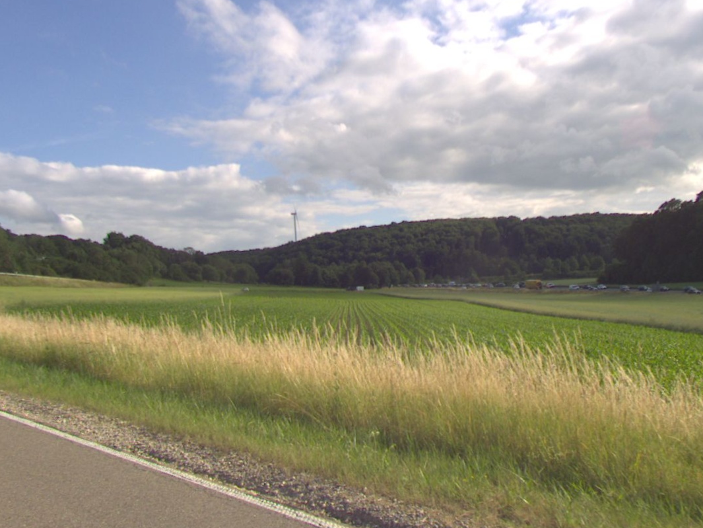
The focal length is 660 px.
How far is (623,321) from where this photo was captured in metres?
64.2

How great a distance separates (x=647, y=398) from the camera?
17.6 m

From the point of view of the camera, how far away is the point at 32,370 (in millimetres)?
12515

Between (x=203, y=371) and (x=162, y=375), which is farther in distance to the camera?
(x=162, y=375)

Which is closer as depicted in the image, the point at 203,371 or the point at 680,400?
the point at 203,371

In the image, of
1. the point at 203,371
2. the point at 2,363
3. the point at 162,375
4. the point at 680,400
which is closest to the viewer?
the point at 203,371

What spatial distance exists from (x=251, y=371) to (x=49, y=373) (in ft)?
13.9

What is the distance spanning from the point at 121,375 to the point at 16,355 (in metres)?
4.83

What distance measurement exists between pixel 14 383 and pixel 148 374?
211cm

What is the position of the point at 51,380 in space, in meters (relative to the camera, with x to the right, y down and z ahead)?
(-4.93, 1.87, 11.01)

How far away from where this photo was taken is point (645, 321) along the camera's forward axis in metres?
59.8

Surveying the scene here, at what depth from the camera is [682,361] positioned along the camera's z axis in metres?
27.5

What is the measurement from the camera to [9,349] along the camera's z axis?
14.9 meters

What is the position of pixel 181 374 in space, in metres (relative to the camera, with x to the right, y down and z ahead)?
(-2.58, 1.63, 10.14)

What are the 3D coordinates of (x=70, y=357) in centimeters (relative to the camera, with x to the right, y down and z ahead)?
(-529, 170, 1264)

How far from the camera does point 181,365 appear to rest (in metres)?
11.9

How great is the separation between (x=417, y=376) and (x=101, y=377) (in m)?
5.79

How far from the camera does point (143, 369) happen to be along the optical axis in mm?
11068

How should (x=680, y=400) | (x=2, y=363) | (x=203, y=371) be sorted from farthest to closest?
(x=680, y=400)
(x=2, y=363)
(x=203, y=371)

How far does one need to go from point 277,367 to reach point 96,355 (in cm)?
437

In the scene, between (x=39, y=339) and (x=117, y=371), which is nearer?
(x=117, y=371)

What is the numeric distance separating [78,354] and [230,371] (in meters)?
4.81

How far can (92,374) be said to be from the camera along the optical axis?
11.8m
